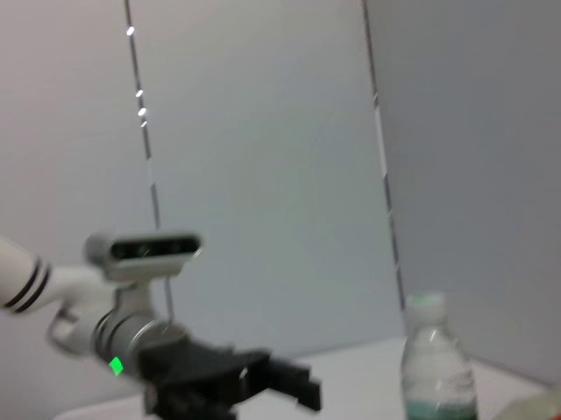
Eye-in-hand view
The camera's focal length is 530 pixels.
> How far off is the point at column 223, row 122 from whoever took this picture, in mm? Roughly is fine. Spell it out.
eight hundred seventy-nine millimetres
> distance camera the point at column 61, row 241
(in mm) Roughly is fine. Spell it out.
eight hundred eighteen millimetres
> Verify: the point at column 9, row 317 has smaller depth from the camera than the point at column 419, row 334. Reply YES or NO.
NO
